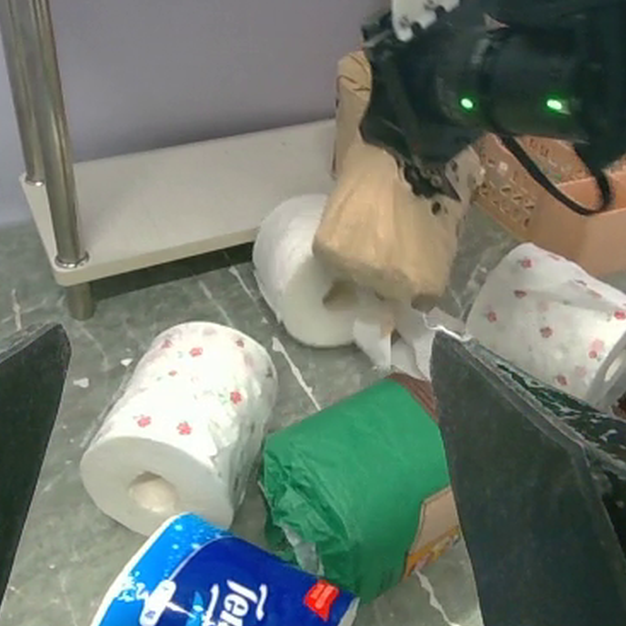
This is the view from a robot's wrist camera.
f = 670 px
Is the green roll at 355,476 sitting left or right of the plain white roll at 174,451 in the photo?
Right.
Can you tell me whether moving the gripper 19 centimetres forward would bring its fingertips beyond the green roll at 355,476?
Yes.
